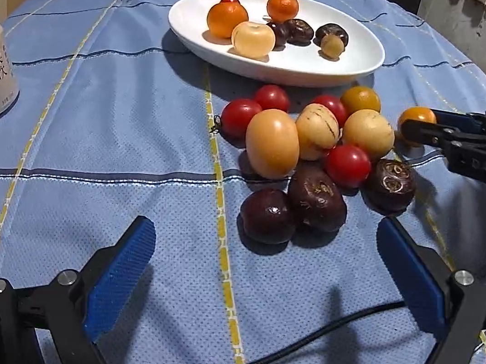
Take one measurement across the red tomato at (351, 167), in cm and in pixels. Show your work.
Physical size ~ 3.1 cm
Opposite edges: (331, 149), (364, 180)
Apparent size = sqrt((364 - 331)**2 + (180 - 149)**2) = 45 px
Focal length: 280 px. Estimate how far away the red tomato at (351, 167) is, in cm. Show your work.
Distance = focal length * physical size / apparent size = 280 * 3.1 / 45 = 19.3 cm
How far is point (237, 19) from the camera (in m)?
0.281
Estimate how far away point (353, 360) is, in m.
0.109
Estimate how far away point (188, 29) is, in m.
0.288
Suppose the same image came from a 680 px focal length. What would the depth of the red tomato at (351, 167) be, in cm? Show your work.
Distance = focal length * physical size / apparent size = 680 * 3.1 / 45 = 46.8 cm
